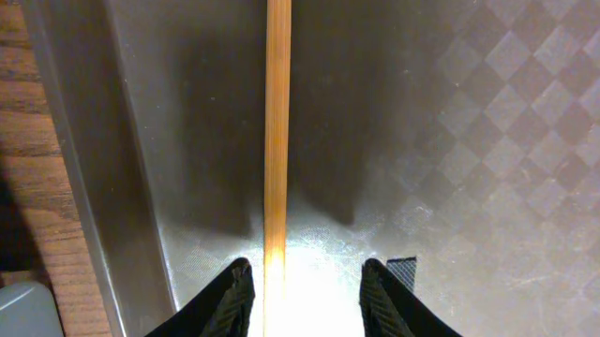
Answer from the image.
Depth estimate for the point at 235,322, please.
(A) 205 mm
(B) 322 mm
(C) 130 mm
(D) 83 mm

(D) 83 mm

The wooden chopstick at 277,111 is how far from the camera?
(A) 187 mm
(B) 360 mm
(C) 98 mm

(C) 98 mm

Distance of the point at 420,290 from the lens?
(A) 84 mm
(B) 118 mm

(B) 118 mm

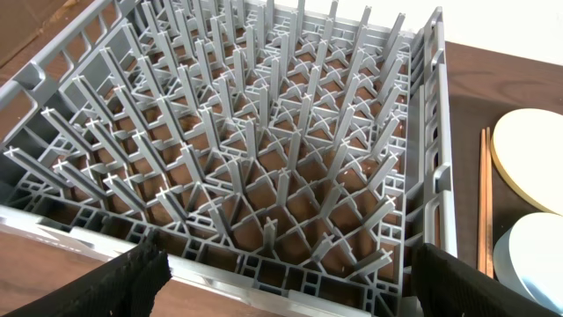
Depth estimate for the point at 491,276, please.
(A) 627 mm
(B) 327 mm
(C) 1200 mm

(B) 327 mm

The grey dish rack at 432,132 is how far from the camera?
(A) 174 mm
(B) 345 mm

(B) 345 mm

Distance of the point at 202,45 from the lens?
(A) 677 mm
(B) 409 mm
(C) 149 mm
(D) 247 mm

(B) 409 mm

